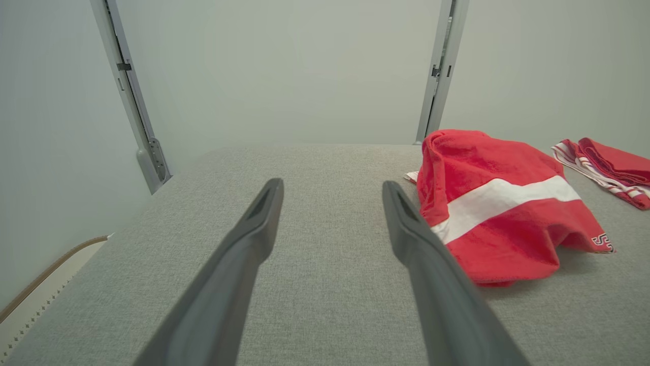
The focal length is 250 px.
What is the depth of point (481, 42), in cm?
75.6
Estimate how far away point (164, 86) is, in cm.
82.7
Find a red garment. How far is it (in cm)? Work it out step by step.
Position in the image: (497, 204)
Opposite edges: (452, 129), (547, 276)
Span in the image = √((547 - 452)² + (276 - 129)²) = 175 px
Actual span ≈ 17.2 cm
Depth = focal length × actual span / span in the image = 250 × 17.2 / 175 = 24.6 cm
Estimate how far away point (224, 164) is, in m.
0.465
